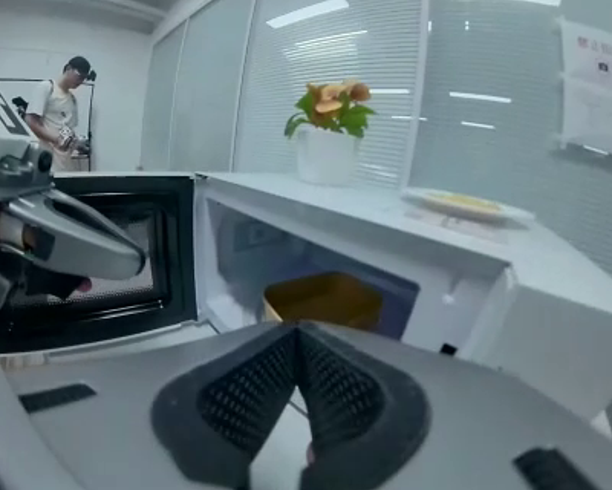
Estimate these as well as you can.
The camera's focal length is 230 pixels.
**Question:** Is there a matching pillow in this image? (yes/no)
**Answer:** no

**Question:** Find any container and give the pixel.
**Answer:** (323, 300)

